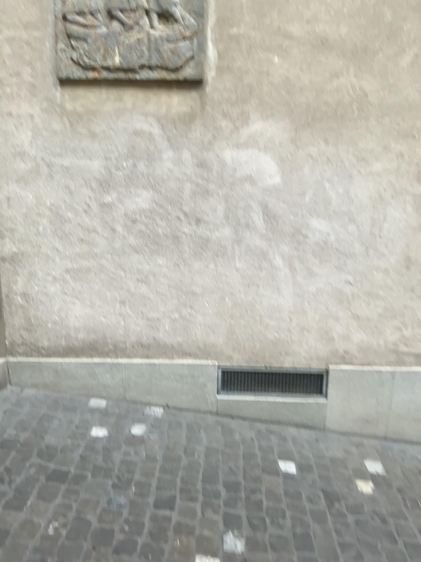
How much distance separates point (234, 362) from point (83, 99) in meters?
1.73

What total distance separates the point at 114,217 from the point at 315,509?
1867 millimetres

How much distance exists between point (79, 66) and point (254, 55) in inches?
36.6

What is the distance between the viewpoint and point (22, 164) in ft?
8.56

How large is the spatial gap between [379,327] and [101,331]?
5.42 ft

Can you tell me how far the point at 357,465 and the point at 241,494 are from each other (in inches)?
31.3

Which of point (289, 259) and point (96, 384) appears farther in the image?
point (96, 384)

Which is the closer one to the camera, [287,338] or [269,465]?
[269,465]

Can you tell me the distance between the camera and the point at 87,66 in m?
2.46

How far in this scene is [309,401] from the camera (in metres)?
2.84

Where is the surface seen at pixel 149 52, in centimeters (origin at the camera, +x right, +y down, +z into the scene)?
(-31, -115, 242)

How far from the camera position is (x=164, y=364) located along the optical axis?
283 centimetres

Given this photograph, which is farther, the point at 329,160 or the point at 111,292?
the point at 111,292

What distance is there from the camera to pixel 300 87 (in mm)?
2469

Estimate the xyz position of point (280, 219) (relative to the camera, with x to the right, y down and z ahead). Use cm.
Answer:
(40, -31, 262)

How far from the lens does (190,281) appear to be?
2.71 m

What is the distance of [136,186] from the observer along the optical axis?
2.61 meters

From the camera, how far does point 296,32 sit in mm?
2414

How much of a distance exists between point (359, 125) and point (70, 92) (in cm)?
157

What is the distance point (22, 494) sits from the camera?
211 cm

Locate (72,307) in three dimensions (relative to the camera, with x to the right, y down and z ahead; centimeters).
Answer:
(-82, 19, 278)
